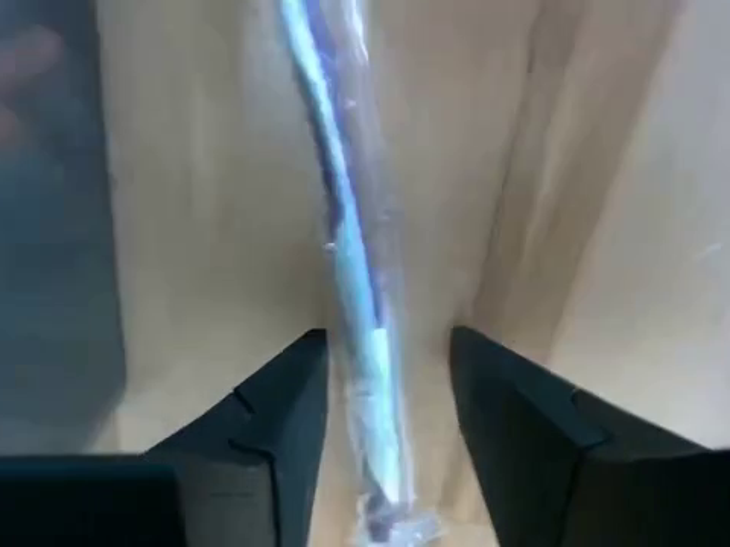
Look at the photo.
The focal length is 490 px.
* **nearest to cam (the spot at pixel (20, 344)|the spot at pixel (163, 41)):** the spot at pixel (163, 41)
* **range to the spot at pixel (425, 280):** 10.5 centimeters
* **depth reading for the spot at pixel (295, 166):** 9.7 centimeters
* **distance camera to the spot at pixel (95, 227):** 10.6 centimeters
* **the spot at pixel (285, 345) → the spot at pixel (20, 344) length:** 6.6 centimeters
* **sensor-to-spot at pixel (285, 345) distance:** 11.2 centimeters
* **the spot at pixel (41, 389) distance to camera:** 12.2 centimeters
